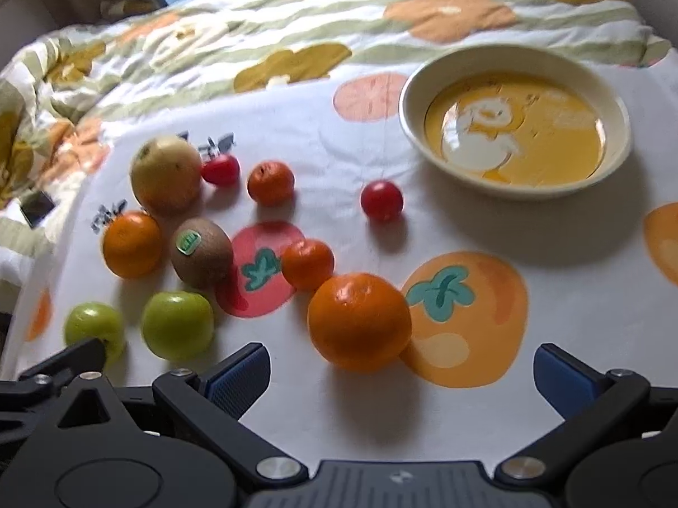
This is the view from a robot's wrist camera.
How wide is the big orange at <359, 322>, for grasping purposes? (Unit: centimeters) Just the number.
6.0
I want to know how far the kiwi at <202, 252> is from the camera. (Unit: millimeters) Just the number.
281
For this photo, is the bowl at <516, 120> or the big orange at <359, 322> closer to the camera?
big orange
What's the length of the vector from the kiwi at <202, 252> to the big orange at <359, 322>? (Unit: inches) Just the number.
5.4
